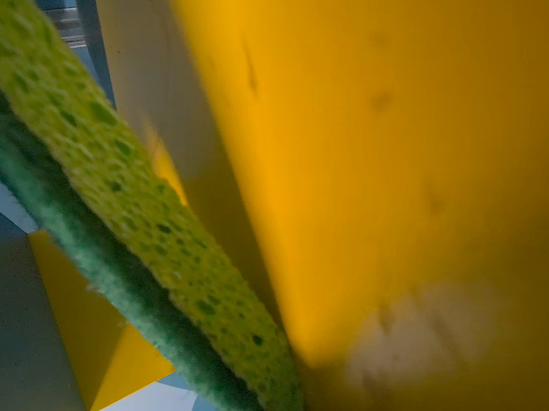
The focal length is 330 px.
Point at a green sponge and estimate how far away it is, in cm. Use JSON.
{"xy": [22, 98], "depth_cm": 6.6}
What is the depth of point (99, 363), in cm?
35.9
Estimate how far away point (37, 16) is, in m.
0.066
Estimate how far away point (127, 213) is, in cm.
7.6
